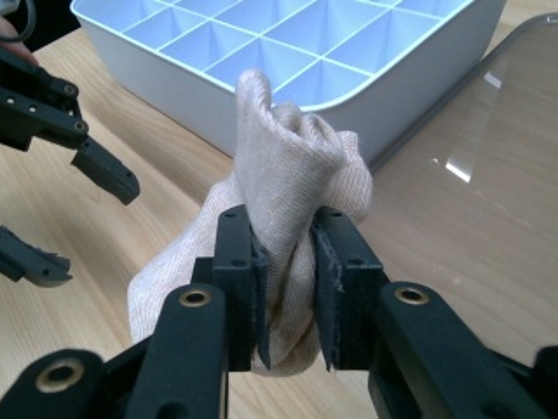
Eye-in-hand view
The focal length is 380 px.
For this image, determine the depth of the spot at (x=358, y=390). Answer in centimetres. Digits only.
18.4
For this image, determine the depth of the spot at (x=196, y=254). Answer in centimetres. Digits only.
9.7
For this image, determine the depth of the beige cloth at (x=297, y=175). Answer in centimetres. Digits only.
8.0
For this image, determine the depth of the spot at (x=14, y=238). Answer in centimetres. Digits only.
16.1
